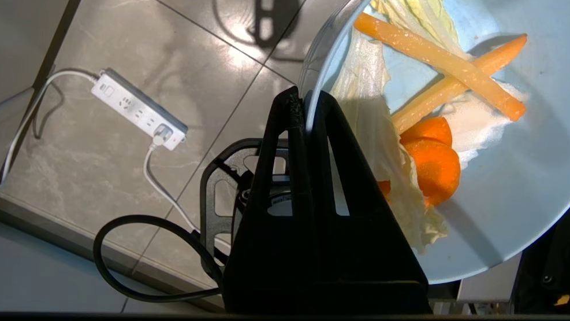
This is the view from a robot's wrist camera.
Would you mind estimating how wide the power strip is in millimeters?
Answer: Approx. 63 millimetres.
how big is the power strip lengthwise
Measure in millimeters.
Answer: Approx. 214 millimetres.
